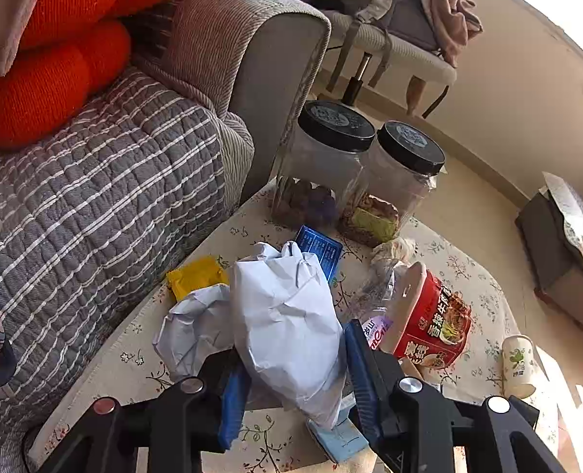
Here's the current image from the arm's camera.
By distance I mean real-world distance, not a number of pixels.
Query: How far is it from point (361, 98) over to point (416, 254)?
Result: roughly 56.8 inches
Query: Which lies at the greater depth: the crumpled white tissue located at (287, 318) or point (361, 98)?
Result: point (361, 98)
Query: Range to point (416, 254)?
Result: roughly 17.5 inches
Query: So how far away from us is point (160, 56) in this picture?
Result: roughly 11.9 inches
